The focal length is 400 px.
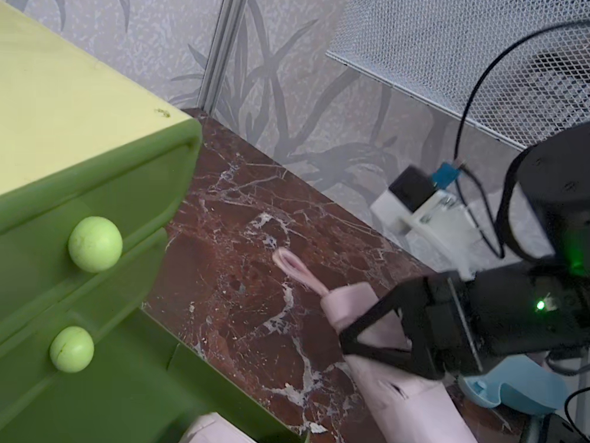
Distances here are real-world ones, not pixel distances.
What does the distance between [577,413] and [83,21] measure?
2.679 feet

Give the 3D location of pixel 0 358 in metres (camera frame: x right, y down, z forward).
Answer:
(-0.129, 0.057, 0.147)

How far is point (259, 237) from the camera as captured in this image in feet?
1.877

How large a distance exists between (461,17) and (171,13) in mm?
467

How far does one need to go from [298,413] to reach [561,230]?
0.241 m

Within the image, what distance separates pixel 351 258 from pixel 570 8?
0.367 m

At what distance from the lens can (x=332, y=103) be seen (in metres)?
0.800

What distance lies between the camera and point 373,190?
0.803m

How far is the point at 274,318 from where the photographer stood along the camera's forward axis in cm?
45.7

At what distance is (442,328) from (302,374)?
16.3 cm

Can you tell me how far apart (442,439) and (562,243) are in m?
0.160

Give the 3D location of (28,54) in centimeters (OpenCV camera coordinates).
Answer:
(-14.0, -8.4, 18.5)

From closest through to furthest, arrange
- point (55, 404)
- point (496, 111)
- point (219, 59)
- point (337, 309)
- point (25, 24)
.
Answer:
point (25, 24) < point (55, 404) < point (337, 309) < point (496, 111) < point (219, 59)

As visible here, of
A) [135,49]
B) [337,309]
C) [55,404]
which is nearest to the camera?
[55,404]

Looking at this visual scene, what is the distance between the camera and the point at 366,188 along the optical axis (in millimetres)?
808

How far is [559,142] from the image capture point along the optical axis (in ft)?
0.874

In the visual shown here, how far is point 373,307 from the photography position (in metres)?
0.341

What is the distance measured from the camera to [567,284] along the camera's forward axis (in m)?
0.291

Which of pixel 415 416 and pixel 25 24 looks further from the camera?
pixel 415 416

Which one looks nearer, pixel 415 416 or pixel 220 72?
pixel 415 416

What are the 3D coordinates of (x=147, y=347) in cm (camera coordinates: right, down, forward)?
(-12.7, 10.2, 31.9)

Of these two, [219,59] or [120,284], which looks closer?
[120,284]

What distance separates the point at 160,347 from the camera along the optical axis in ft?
1.035
